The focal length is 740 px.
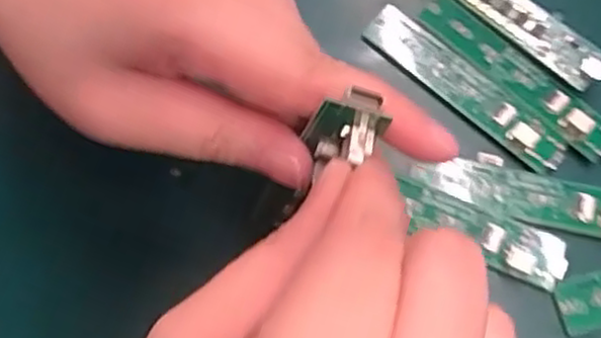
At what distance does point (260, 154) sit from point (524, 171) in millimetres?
111

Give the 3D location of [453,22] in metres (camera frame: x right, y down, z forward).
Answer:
(0.058, -0.056, 0.279)

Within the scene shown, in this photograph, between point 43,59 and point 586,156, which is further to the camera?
point 586,156

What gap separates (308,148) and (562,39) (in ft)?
0.42

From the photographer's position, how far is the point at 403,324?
13.6cm

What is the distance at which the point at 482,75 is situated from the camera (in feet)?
0.89

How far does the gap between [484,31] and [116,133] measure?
0.15 m

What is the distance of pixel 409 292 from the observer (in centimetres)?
13.9

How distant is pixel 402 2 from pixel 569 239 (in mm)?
108

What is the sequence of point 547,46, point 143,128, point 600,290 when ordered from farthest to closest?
point 547,46 > point 600,290 > point 143,128

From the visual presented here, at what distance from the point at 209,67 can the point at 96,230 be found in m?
0.10

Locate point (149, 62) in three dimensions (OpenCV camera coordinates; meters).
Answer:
(-0.038, -0.027, 0.186)

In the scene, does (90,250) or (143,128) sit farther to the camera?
(90,250)

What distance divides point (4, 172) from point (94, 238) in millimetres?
41

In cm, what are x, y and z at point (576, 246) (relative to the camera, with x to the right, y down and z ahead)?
(9.4, 2.6, 25.0)

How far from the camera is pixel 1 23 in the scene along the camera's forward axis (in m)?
0.22

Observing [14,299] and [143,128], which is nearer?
[143,128]

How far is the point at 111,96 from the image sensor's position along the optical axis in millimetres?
190

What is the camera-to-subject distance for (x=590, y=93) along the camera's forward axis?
0.867ft

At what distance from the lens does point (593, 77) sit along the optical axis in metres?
0.26

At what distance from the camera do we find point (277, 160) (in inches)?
7.62

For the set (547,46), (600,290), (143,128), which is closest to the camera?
(143,128)

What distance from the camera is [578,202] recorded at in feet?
0.83
